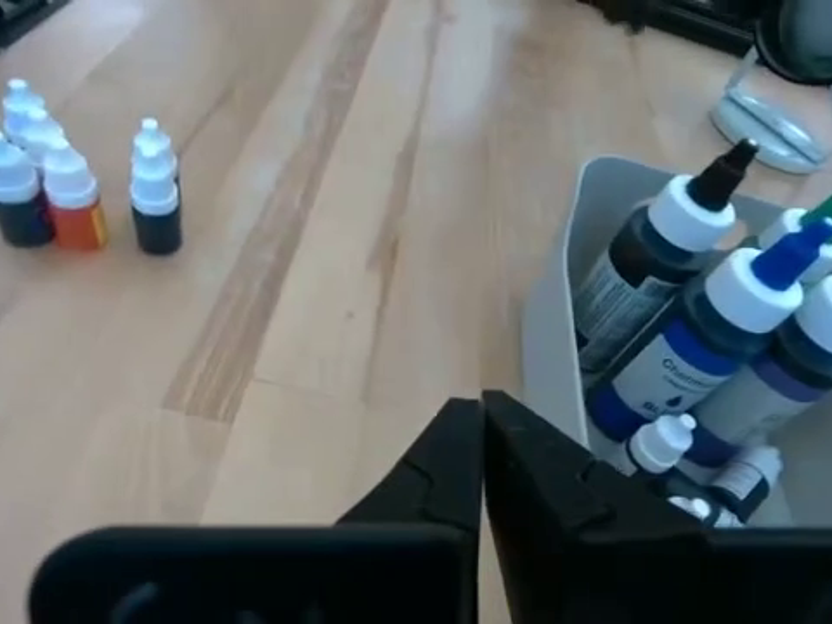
After turning the image a quarter turn counterclockwise, would the tiny bottle seen at 9,174 sit above or below the white cap seen at 690,226?
below
If you covered the half of the photo that does show the small white-capped bottle seen at 25,101, which half would stay visible, right or left?
right
A person stands across from the camera looking straight at it. To that person, is the white cap seen at 690,226 on the left or right side of the orange bottle seen at 70,181?
left
If this photo were placed immediately to the right of another photo, would the orange bottle seen at 70,181 be closer to the join than to this photo's outer edge?
yes
With sorted(objs, key=lambda o: o.x), would the small white-capped bottle seen at 25,101 appear after or before a detection at the image's centre column?
before
